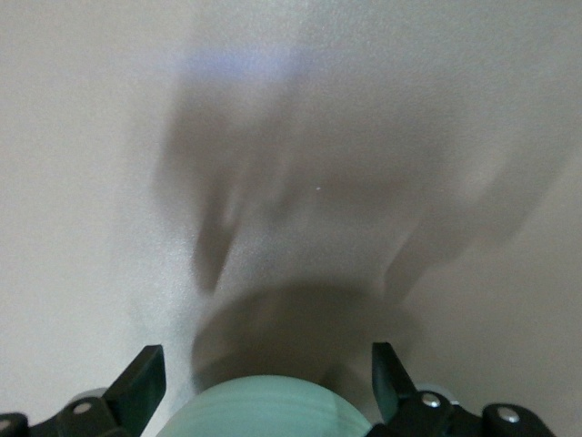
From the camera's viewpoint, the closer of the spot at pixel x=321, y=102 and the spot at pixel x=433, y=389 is the spot at pixel x=321, y=102.
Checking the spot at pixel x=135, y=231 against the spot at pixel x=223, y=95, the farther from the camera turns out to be the spot at pixel x=135, y=231.
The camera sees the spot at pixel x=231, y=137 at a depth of 0.140 m.
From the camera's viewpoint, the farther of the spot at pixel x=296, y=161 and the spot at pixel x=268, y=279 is the spot at pixel x=268, y=279.
